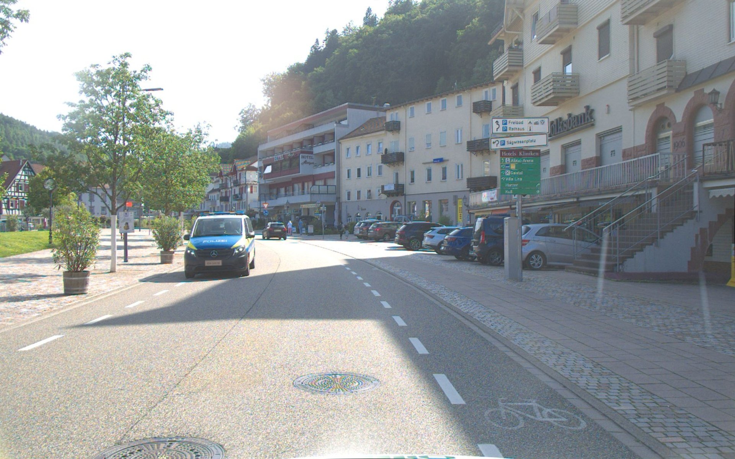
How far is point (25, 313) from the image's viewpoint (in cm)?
1155

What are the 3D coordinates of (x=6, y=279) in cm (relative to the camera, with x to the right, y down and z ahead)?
(-1073, 151, 1807)

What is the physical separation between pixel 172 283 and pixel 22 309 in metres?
5.40

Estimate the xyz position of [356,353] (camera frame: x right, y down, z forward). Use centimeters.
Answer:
(-20, 149, 753)

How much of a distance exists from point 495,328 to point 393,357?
2.83 m

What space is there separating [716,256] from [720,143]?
5.16 m

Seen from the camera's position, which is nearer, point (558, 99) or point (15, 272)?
point (15, 272)

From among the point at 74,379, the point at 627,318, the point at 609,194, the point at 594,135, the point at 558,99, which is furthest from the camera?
the point at 558,99

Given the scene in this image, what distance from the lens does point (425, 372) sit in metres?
6.58

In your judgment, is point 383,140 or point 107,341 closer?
point 107,341

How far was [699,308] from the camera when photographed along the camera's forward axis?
439 inches

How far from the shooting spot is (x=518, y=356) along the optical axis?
752 centimetres

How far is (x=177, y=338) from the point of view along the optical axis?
8.55m

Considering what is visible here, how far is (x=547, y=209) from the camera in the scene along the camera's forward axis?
29161mm

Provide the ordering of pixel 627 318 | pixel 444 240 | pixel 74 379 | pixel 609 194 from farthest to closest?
pixel 444 240
pixel 609 194
pixel 627 318
pixel 74 379

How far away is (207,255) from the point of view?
61.0 feet

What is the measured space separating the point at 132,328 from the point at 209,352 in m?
2.60

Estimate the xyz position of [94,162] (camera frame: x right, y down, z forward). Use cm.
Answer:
(-1002, -217, 2221)

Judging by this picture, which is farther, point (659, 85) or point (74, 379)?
point (659, 85)

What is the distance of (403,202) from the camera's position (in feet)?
245

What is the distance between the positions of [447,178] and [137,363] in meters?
62.7

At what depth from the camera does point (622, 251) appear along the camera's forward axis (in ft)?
59.2

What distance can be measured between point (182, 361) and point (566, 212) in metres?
28.5
